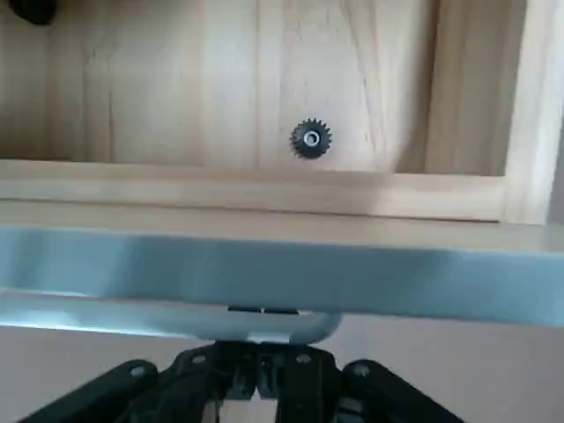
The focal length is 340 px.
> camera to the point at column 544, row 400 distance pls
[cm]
37.9 centimeters
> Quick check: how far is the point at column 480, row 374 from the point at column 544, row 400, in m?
0.073 meters
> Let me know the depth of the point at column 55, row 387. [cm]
43.3 centimeters
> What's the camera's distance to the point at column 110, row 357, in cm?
42.1 centimeters
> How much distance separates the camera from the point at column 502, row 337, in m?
0.375 meters
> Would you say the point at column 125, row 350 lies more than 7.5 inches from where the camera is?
Yes
